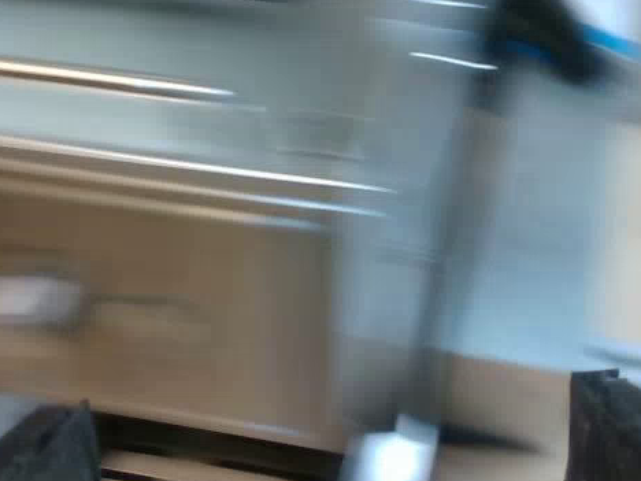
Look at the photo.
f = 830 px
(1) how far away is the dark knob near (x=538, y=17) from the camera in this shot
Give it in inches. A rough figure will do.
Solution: approximately 21 in
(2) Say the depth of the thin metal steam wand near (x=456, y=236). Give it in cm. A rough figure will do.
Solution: approximately 48 cm
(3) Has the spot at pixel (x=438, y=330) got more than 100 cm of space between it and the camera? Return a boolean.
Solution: false
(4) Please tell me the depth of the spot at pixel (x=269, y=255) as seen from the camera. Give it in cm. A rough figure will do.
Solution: approximately 32 cm
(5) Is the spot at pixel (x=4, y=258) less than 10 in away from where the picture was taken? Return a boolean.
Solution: false
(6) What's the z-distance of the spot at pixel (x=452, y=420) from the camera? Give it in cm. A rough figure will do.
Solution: approximately 47 cm
